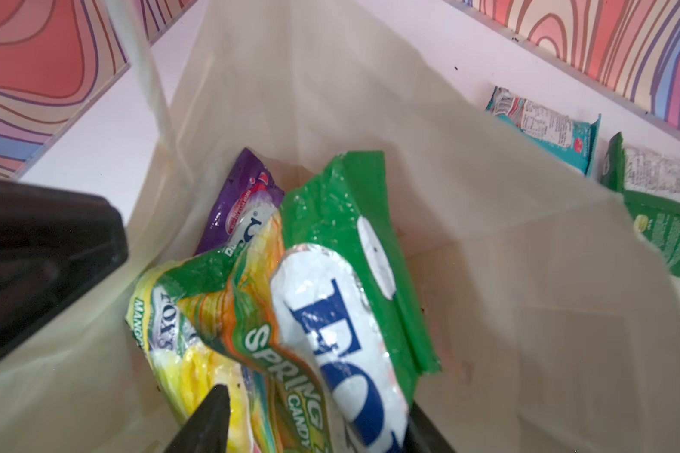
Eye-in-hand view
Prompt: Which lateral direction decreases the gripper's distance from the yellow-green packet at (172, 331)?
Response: Left

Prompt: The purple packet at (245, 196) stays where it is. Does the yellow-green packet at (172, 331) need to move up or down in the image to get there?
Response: Up

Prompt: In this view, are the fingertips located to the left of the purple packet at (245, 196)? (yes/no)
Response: No

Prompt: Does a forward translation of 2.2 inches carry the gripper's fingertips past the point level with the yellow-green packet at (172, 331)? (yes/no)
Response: Yes

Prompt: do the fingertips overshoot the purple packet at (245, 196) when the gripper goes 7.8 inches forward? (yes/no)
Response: Yes

